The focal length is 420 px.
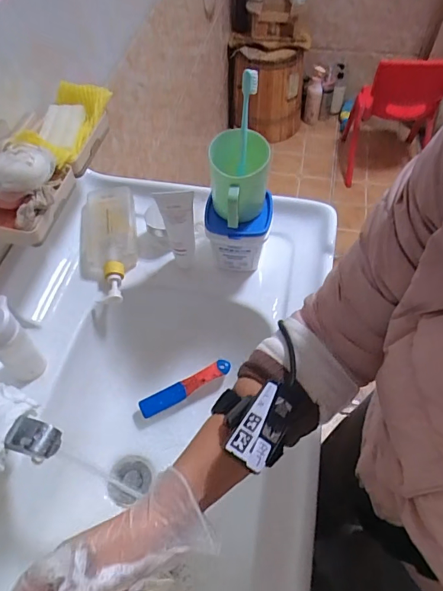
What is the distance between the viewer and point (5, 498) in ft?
1.640

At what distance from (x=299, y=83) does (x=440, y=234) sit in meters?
2.083

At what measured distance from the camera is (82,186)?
2.422 feet

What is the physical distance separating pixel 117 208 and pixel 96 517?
0.475 m

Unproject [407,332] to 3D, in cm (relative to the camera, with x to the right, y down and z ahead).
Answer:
(12.6, 2.5, 28.6)

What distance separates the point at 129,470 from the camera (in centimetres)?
64.0

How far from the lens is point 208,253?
68.4cm

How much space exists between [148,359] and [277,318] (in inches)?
8.78

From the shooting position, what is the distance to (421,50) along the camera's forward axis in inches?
87.45

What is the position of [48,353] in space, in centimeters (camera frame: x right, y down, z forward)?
(-24.8, 8.3, 60.6)

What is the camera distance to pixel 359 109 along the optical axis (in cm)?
205.5

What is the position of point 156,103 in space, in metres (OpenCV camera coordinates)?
(-0.180, -0.533, 1.174)

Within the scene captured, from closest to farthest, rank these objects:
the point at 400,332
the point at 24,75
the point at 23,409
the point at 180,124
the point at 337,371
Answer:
the point at 400,332
the point at 337,371
the point at 23,409
the point at 24,75
the point at 180,124

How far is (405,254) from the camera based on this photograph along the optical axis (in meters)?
0.283

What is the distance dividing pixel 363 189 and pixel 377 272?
5.909 ft

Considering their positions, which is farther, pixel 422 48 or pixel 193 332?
pixel 422 48

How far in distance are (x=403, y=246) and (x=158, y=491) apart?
26.0 cm

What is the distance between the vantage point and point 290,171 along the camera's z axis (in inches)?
77.08

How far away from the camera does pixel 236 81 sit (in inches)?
76.15

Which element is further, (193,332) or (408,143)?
(408,143)

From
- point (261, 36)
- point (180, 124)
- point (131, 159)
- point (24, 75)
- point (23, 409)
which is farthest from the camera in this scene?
point (261, 36)

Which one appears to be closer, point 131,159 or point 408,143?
point 131,159

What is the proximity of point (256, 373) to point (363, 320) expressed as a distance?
105 mm
